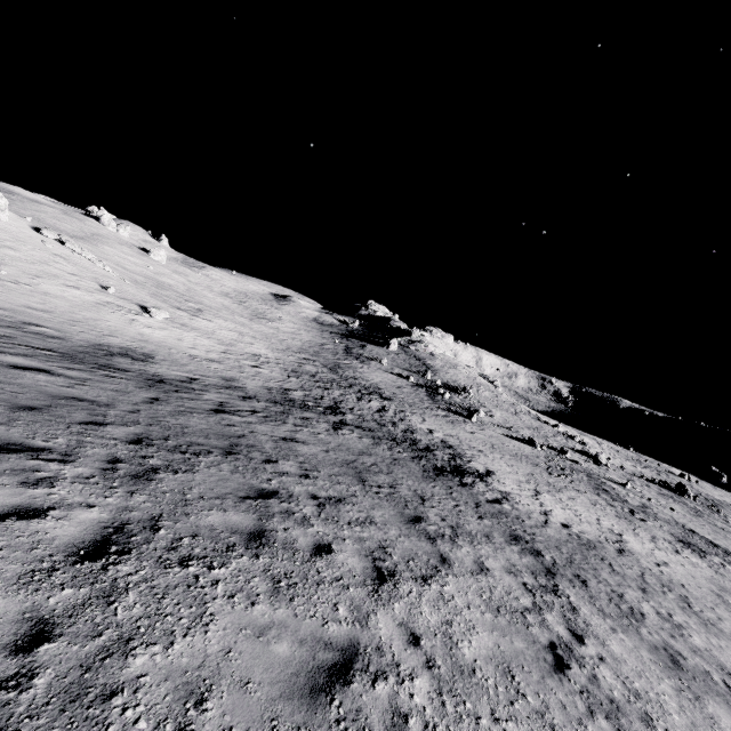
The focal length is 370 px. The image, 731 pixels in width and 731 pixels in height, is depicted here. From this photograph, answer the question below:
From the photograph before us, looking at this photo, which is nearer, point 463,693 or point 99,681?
point 99,681

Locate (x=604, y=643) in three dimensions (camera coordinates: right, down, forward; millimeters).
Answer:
(4634, 5386, 7078)

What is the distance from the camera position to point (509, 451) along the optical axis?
32.7 m

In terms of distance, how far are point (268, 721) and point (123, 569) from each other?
231 centimetres

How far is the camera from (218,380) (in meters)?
21.0

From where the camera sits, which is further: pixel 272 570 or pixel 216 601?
pixel 272 570

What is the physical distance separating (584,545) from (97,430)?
16199 millimetres

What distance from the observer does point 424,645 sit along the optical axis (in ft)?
15.9

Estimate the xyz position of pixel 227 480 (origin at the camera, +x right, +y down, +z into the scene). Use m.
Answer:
(-2.89, 2.41, 7.68)

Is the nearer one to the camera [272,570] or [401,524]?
[272,570]

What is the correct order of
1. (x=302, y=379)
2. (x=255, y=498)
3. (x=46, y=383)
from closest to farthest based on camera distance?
1. (x=255, y=498)
2. (x=46, y=383)
3. (x=302, y=379)

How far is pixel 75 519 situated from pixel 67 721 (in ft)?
8.93

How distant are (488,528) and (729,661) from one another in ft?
19.1

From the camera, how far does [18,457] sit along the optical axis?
5.53m

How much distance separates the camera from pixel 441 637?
5176mm

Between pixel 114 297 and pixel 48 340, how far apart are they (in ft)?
52.7

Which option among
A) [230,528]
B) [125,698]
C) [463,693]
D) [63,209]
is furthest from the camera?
[63,209]

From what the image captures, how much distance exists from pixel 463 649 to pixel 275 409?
577 inches

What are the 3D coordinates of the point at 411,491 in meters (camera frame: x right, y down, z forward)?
(1.54, 4.20, 12.16)

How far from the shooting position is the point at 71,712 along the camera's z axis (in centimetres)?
261

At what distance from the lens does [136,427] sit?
8867mm

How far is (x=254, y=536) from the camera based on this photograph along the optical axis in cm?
588

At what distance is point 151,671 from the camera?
312 centimetres
